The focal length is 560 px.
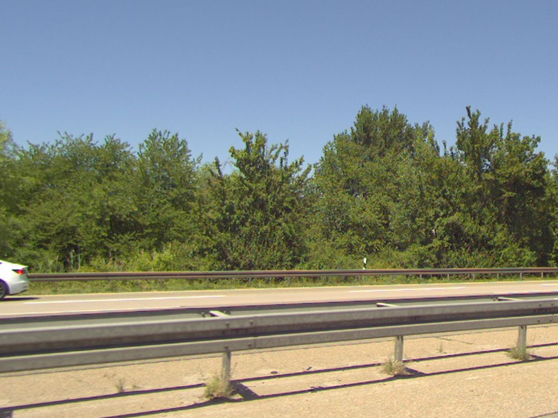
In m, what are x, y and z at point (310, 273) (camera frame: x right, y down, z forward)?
(1.79, 3.45, 31.13)

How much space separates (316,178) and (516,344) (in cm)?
5229

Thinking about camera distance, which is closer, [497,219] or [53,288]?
[53,288]

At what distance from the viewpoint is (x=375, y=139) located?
6211 cm

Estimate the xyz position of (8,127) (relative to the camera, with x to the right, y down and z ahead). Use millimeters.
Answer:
(-12287, -3563, 27739)

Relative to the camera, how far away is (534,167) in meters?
36.5

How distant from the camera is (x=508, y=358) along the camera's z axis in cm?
657

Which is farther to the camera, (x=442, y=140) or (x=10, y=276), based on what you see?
(x=442, y=140)

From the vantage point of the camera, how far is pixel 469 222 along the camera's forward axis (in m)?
34.7

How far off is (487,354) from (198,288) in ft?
54.0

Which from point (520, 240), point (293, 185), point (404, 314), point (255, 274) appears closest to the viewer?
point (404, 314)

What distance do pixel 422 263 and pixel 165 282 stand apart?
52.8 feet

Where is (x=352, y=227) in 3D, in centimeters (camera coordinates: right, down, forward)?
(755, 175, 5616)

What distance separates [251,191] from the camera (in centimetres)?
2977

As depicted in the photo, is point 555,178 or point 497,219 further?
point 555,178

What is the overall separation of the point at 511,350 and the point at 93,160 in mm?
54057

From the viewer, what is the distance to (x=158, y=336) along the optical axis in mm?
4774

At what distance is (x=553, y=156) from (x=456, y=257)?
14669 millimetres

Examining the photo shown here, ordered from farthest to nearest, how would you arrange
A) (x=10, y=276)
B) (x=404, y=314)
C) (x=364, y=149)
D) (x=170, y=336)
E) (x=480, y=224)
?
(x=364, y=149), (x=480, y=224), (x=10, y=276), (x=404, y=314), (x=170, y=336)

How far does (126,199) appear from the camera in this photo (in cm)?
5176

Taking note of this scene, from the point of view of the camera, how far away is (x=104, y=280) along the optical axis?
27.1 meters

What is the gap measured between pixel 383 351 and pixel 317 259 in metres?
23.8

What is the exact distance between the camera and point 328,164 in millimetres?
60841
